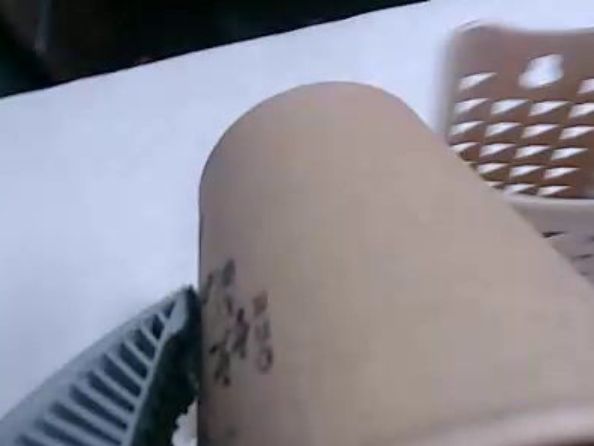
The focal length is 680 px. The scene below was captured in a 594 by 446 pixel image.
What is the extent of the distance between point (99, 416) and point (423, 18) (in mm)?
423

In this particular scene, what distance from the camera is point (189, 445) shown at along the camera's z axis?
35.5 cm

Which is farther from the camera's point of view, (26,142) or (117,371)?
(26,142)

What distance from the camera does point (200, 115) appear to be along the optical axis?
45.4 cm

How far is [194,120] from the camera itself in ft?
1.485

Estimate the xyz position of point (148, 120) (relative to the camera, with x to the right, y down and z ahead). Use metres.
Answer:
(-0.101, -0.070, 0.458)

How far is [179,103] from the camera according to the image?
462 mm

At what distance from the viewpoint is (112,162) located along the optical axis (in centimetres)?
44.5

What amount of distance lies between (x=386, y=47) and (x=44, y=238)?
257 millimetres

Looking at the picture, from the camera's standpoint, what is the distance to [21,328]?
15.68 inches

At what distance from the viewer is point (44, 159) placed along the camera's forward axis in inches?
17.92

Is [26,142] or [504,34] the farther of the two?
[26,142]

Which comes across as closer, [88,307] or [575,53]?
[575,53]

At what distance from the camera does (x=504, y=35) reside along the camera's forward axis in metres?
0.282

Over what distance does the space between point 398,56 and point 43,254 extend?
26.3 cm

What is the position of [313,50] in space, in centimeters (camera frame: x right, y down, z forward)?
(1.2, -11.9, 46.6)

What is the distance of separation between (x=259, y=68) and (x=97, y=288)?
0.604 ft
